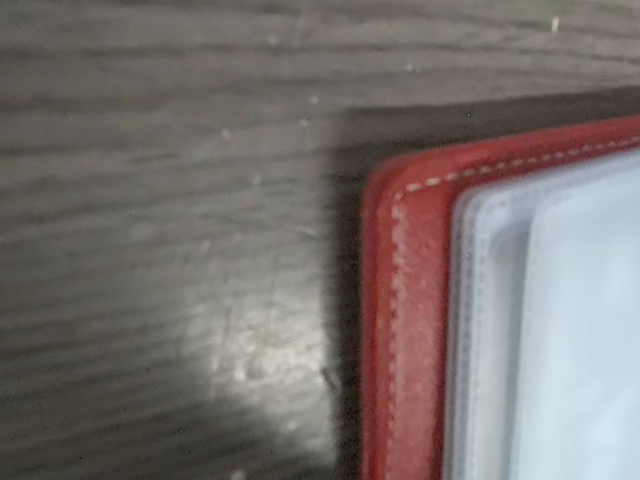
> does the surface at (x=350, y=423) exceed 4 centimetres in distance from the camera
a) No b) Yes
b
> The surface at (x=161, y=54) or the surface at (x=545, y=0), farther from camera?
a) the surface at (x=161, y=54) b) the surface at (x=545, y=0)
b
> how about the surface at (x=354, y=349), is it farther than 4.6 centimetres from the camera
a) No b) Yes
b
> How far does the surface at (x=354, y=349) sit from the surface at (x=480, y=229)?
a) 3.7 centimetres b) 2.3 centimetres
b
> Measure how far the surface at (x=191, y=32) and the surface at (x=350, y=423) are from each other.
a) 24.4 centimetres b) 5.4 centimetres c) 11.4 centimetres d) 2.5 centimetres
b
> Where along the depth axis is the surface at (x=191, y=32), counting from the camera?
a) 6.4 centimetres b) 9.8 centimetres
a
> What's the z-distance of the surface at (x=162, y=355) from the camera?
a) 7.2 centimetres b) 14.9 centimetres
a
